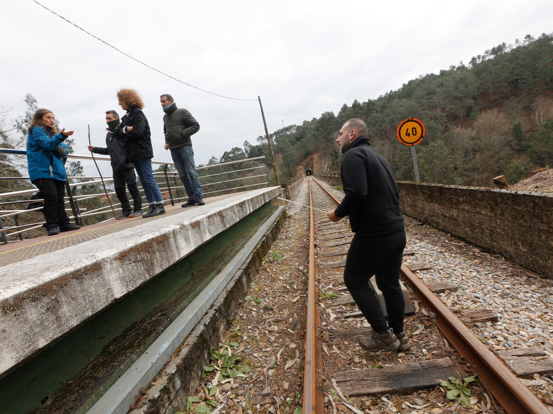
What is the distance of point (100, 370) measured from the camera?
2.06 meters

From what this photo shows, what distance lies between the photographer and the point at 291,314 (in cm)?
370

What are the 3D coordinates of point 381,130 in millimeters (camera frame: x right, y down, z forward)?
(25465, -18495, 69618)

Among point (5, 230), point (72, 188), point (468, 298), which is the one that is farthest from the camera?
point (72, 188)

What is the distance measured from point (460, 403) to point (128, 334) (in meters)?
2.55

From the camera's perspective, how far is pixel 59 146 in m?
4.17

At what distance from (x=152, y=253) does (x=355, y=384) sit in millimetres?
1948

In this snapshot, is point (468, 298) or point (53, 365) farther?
point (468, 298)

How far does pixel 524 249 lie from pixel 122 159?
19.9ft

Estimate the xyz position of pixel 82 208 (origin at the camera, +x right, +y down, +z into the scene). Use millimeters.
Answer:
(-4374, 35, 6742)

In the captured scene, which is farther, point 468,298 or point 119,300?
point 468,298

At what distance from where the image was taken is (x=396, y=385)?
7.26 feet

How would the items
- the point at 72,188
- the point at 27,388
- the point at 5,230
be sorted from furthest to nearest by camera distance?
the point at 72,188 → the point at 5,230 → the point at 27,388

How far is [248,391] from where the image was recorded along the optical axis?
2.52m

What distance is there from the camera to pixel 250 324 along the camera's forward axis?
11.6 ft

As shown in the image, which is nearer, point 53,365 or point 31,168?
point 53,365

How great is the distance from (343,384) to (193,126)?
4.70 meters

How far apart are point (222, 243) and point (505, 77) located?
9231 centimetres

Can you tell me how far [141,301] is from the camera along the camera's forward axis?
268 cm

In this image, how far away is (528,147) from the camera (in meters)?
41.5

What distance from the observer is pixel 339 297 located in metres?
3.76

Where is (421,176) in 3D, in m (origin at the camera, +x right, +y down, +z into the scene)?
(19.03, -3.99, 37.36)

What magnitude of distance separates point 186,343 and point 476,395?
226 centimetres
